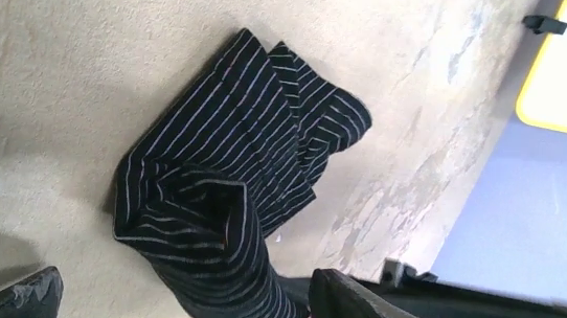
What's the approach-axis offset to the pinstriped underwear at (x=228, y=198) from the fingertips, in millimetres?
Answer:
approx. 33 mm
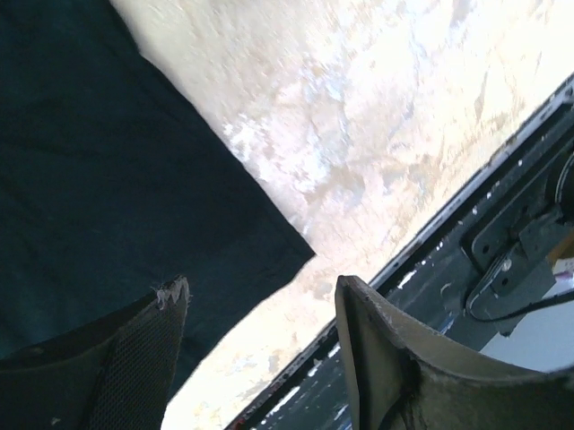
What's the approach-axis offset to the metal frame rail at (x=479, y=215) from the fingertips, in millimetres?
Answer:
approx. 102 mm
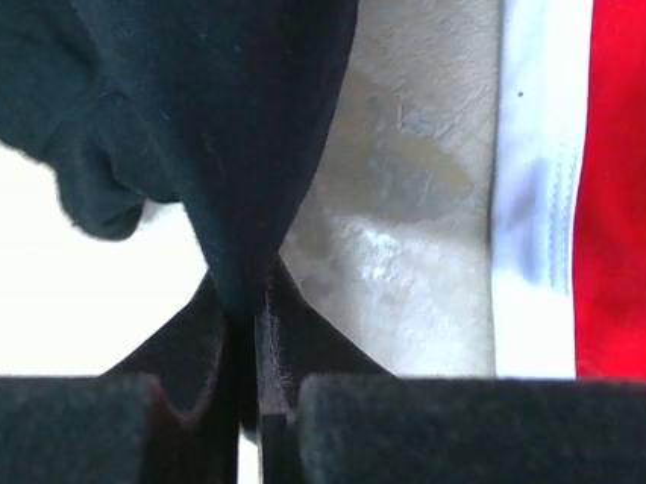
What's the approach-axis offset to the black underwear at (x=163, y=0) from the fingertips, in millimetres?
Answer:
approx. 18 mm
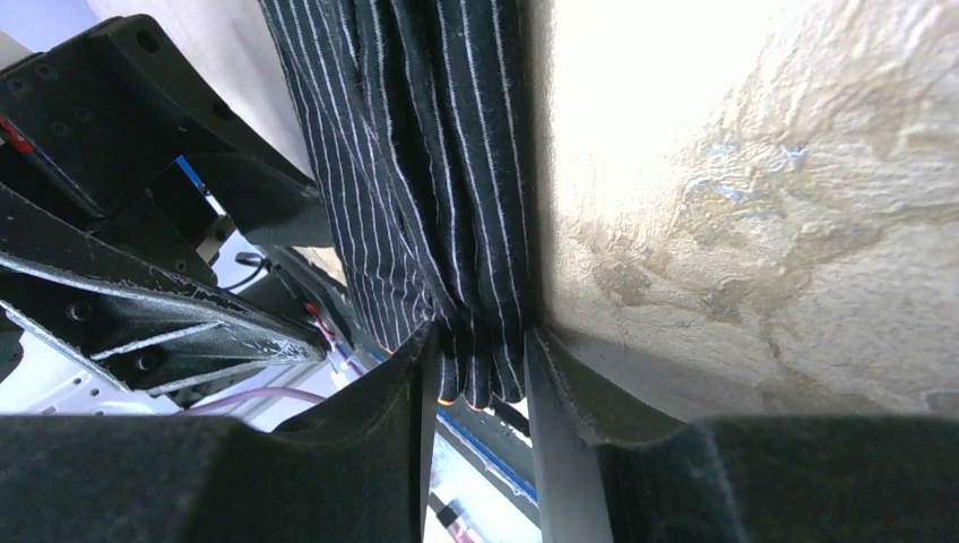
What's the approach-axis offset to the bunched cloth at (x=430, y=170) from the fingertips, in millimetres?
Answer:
approx. 11 mm
